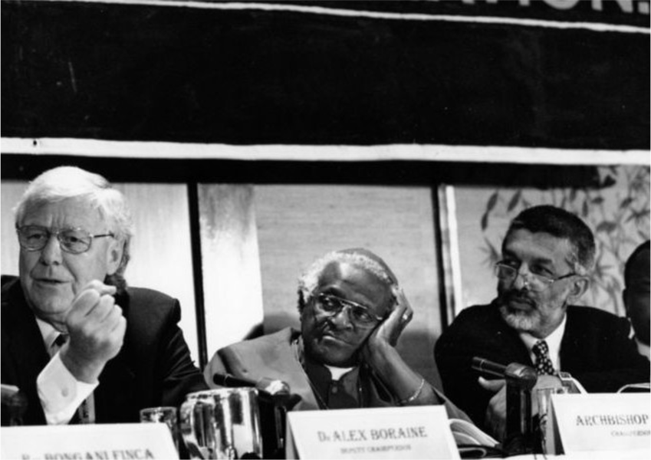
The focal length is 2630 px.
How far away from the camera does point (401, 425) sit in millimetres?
4445

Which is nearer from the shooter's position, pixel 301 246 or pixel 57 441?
pixel 57 441

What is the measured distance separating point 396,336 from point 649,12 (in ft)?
5.69

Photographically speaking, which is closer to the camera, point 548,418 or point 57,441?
point 57,441

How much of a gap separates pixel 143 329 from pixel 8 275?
21.7 inches

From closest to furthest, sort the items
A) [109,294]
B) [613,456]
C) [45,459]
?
1. [45,459]
2. [613,456]
3. [109,294]

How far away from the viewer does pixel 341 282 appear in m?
6.49

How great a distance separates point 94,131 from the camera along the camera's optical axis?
6.38 meters

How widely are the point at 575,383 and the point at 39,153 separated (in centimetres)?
157

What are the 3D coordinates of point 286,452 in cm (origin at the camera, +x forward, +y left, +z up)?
(430, 6, -36)

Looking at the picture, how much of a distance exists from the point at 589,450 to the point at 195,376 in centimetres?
128

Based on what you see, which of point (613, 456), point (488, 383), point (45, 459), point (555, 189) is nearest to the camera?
point (45, 459)

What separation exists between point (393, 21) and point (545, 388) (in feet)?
7.99

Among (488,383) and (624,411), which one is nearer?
(624,411)

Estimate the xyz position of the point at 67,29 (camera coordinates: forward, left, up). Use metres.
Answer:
(6.43, 0.63, 0.49)

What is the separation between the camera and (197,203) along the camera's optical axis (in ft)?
22.4

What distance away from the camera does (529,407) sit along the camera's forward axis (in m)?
4.99

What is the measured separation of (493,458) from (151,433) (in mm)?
1051

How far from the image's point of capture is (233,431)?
438 cm

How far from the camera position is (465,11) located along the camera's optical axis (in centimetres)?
736

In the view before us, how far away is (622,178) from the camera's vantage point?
7.90 metres

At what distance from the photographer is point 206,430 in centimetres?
437

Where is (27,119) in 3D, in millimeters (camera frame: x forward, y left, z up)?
(6258, 709, 262)
